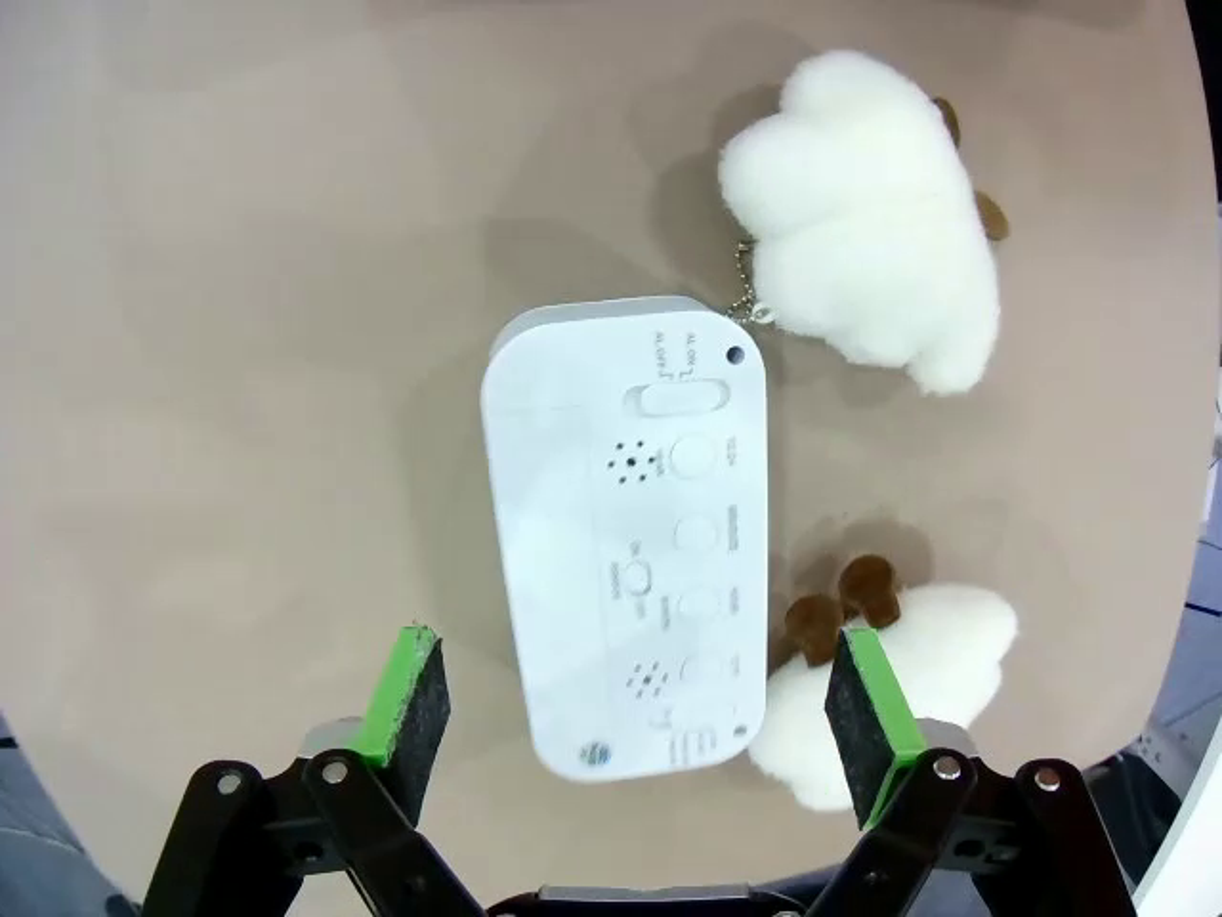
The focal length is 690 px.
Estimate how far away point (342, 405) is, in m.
0.201
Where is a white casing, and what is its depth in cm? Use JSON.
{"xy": [625, 421], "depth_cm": 16.3}
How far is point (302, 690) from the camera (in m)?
0.228
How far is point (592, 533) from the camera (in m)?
0.170
